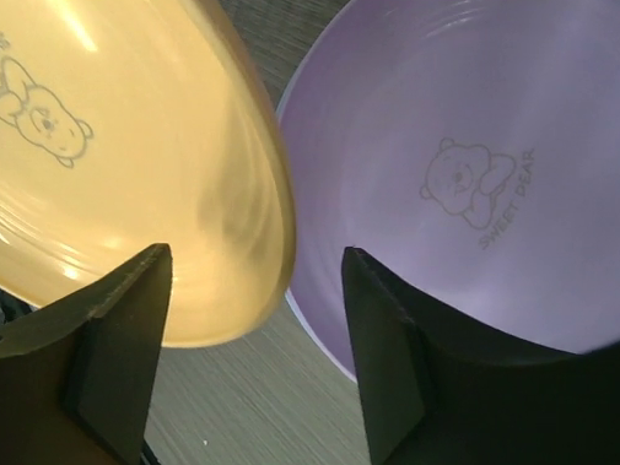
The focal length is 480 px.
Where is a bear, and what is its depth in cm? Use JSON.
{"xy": [467, 178], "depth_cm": 21.9}
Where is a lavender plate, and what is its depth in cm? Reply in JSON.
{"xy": [467, 114], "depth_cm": 21.8}
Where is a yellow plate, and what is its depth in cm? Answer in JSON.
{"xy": [49, 37], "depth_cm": 12.9}
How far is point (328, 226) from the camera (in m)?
0.260
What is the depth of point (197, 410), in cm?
36.7
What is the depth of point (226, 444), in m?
0.348
